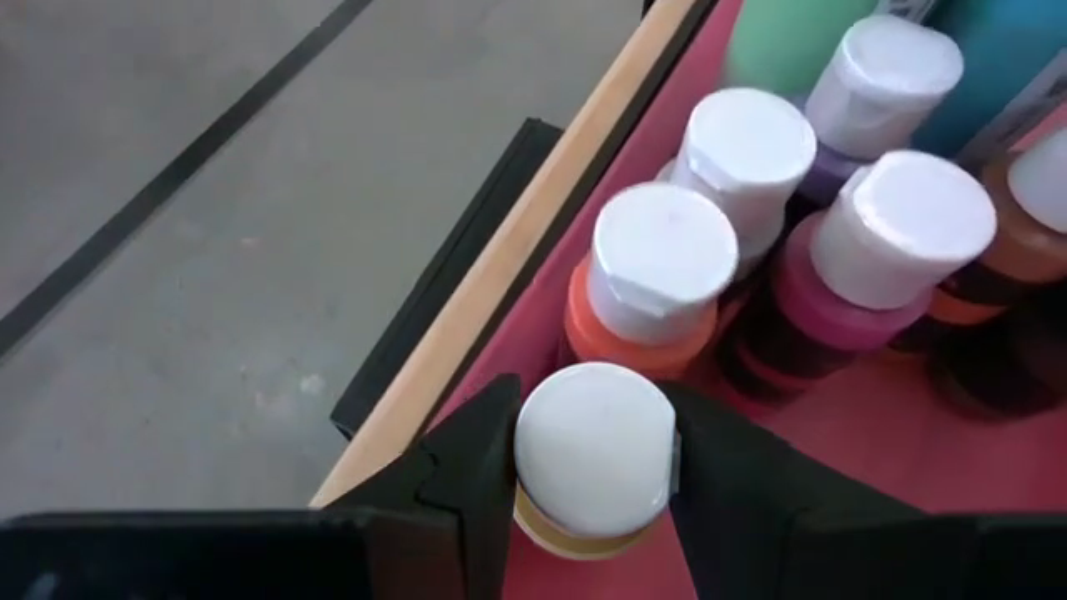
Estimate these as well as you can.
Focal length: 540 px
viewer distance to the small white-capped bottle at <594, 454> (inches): 3.3
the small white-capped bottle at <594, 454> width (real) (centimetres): 2.4
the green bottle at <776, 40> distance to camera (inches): 6.2
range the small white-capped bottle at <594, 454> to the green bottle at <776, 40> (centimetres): 13.9
